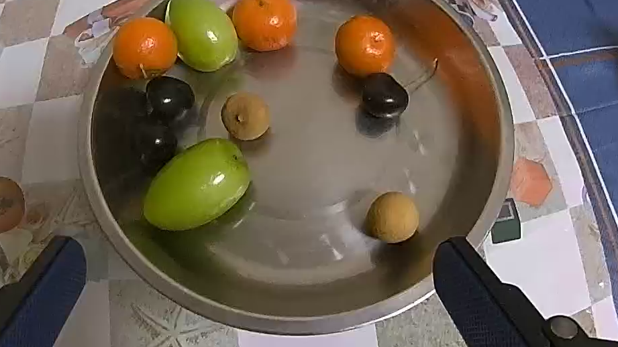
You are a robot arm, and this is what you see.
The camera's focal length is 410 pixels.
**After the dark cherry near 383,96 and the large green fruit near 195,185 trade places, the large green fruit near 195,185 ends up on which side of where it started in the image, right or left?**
right

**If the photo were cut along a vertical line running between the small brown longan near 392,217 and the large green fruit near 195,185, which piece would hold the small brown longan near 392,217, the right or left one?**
right

